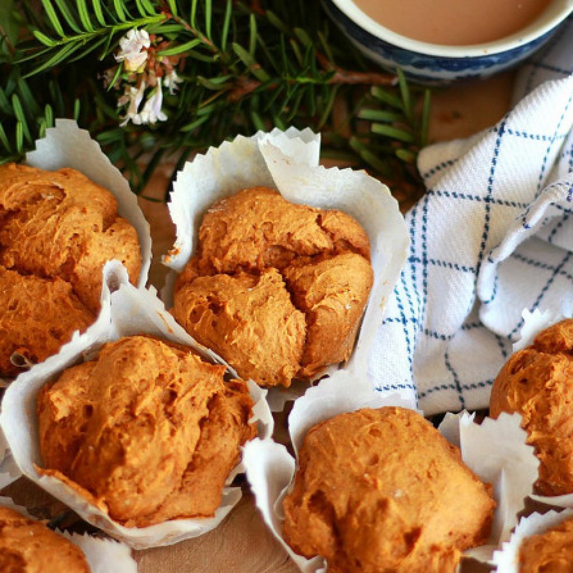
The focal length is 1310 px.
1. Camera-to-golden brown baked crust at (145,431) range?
From where the picture was taken, the golden brown baked crust at (145,431) is about 398 millimetres away.
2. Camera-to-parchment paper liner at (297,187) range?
From where the picture was taken, the parchment paper liner at (297,187) is about 452 millimetres away.
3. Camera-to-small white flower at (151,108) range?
From where the picture was taken, the small white flower at (151,108) is about 464 millimetres away.
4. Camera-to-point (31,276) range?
From where the picture was taken, point (31,276) is about 436 millimetres away.
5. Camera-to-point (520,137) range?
From where the picture was taken, point (520,137) is about 472 millimetres away.
